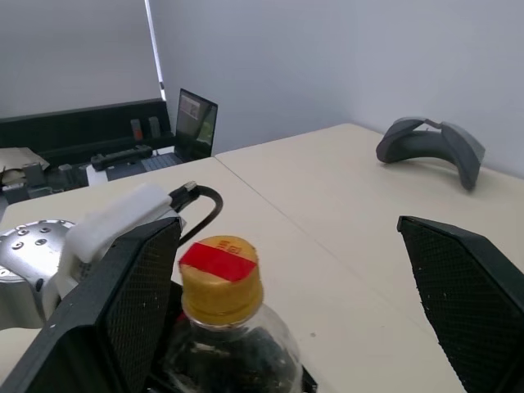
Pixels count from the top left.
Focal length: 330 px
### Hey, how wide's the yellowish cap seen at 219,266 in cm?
2.7 centimeters or so.

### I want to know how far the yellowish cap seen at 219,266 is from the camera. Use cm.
Maybe 11.4 centimeters.

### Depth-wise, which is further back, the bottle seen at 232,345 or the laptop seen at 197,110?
The laptop sits farther back.

